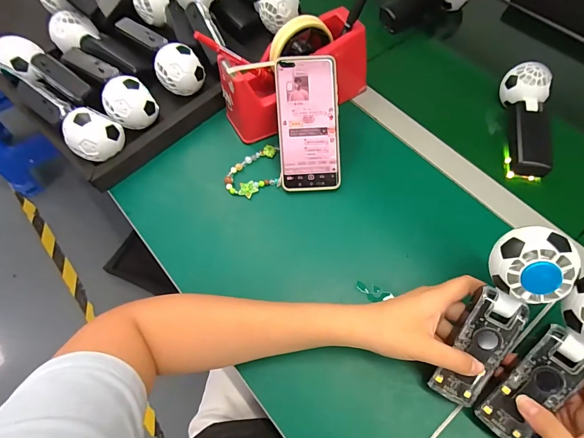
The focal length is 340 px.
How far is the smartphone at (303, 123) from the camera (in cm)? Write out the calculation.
Edge pixels: (304, 56), (312, 191)
Physical span parallel to the image plane ≈ 16.9 cm
Apparent span = √((312 - 304)² + (191 - 56)²) = 135 px
Depth = focal length × physical span / apparent span = 340 × 16.9 / 135 = 42.6 cm
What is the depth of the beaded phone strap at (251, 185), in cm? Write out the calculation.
Edge pixels: (224, 177), (278, 152)
Physical span parallel to the image plane ≈ 7.9 cm
Apparent span = √((278 - 224)² + (177 - 152)²) = 60 px
Depth = focal length × physical span / apparent span = 340 × 7.9 / 60 = 44.8 cm
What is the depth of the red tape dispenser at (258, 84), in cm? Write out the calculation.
Edge pixels: (221, 89), (365, 29)
Physical span parallel to the image plane ≈ 20.7 cm
Apparent span = √((365 - 221)² + (89 - 29)²) = 156 px
Depth = focal length × physical span / apparent span = 340 × 20.7 / 156 = 45.1 cm
